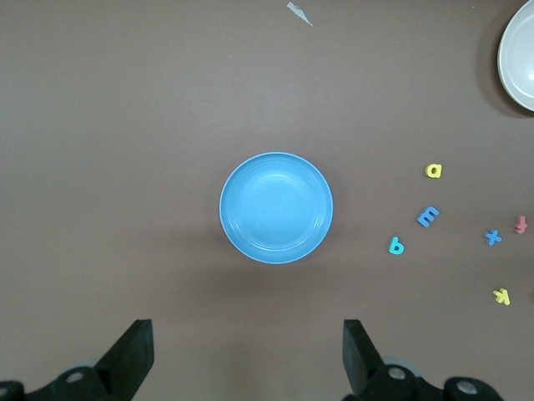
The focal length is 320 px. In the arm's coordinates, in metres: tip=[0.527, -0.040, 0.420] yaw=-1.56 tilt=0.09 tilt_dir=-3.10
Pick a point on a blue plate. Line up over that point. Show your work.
Blue plate: at (277, 204)
Spot straight below the gripper: (263, 197)
Offset right in the image ≈ 0.026 m
Offset up in the image ≈ -0.012 m
Image right, in the arm's axes = (cos(yaw), sin(yaw)) = (cos(-1.56), sin(-1.56)) = (0.011, -1.000)
Image up, in the arm's axes = (-sin(yaw), cos(yaw)) = (1.000, 0.011)
Move = offset right * image right + offset up * image up = 0.026 * (0.011, -1.000) + (-0.012) * (1.000, 0.011) = (-0.012, -0.026) m
New position = tip + move = (0.527, -0.040) + (-0.012, -0.026) = (0.515, -0.066) m
Distance to move = sqrt((-0.012)^2 + (-0.026)^2) = 0.029 m
Lined up before moving (within 0.02 m)? 0.029 >= 0.02, so no
